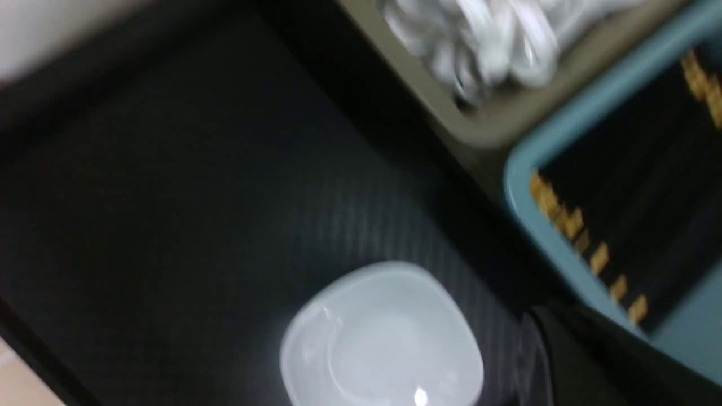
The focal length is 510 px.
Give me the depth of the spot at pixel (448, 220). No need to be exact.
39 cm
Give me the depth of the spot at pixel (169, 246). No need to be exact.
35 cm
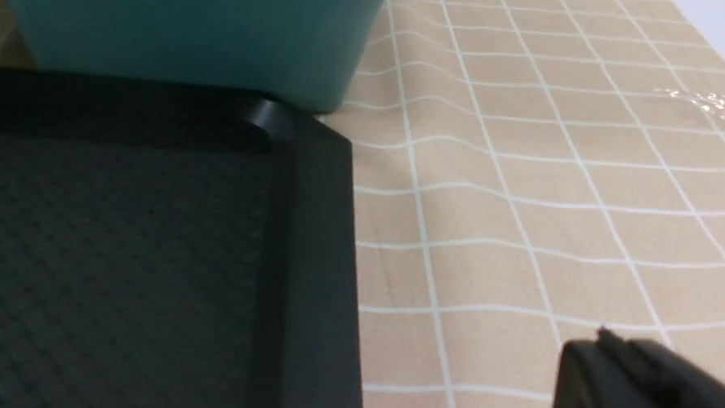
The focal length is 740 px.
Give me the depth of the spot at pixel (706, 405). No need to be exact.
9 cm
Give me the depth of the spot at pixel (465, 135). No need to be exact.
41 cm
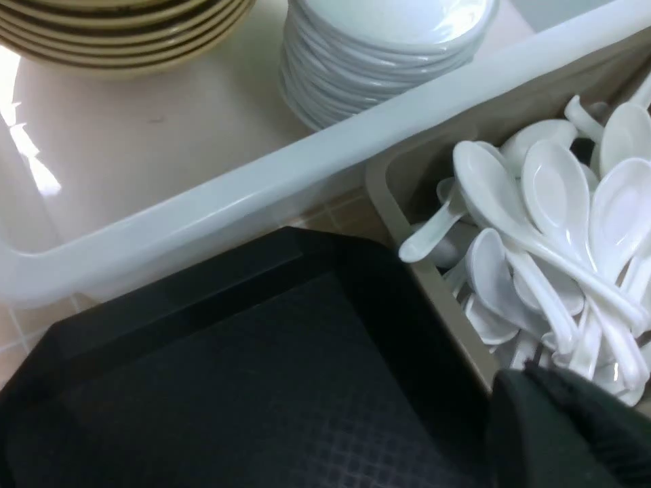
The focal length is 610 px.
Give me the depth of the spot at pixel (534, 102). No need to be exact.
44 cm
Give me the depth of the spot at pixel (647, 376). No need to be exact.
36 cm
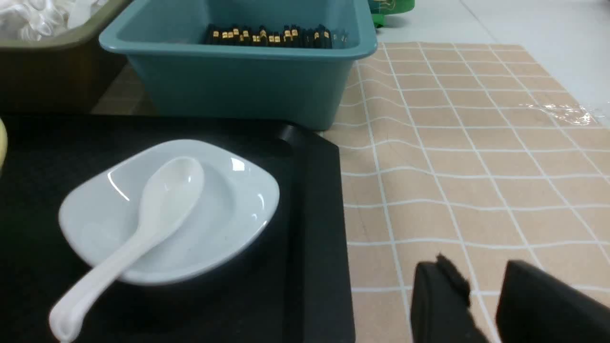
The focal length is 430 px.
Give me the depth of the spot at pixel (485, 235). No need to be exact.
31 cm
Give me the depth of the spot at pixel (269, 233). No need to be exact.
30 cm
